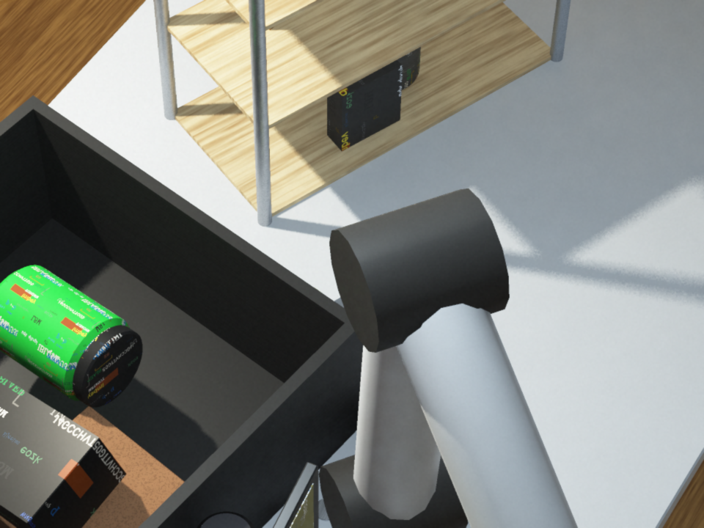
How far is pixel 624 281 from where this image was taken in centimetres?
202.6

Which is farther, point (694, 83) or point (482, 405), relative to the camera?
point (694, 83)

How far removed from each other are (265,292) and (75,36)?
1349mm

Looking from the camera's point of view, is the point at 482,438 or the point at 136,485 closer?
the point at 482,438

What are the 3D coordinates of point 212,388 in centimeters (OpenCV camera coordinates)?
(-13.1, 11.7, 194.4)

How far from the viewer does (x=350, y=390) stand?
6.078ft

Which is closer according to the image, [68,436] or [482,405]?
[482,405]

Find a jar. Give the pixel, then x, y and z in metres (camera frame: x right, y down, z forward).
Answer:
[67,337], at (-0.250, 0.065, 1.819)

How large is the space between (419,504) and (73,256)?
1.879 ft

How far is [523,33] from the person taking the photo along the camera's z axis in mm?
2211

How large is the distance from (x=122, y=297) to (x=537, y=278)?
15.90 inches

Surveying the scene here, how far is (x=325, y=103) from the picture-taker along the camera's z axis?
7.051ft

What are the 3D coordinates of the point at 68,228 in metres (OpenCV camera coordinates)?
(-0.280, -0.035, 2.050)

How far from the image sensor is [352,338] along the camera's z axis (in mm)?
1786

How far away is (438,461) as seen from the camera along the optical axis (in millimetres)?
1572

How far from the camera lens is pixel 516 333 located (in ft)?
6.523

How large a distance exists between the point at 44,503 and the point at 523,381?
49.0 cm

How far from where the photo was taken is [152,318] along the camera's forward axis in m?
1.990
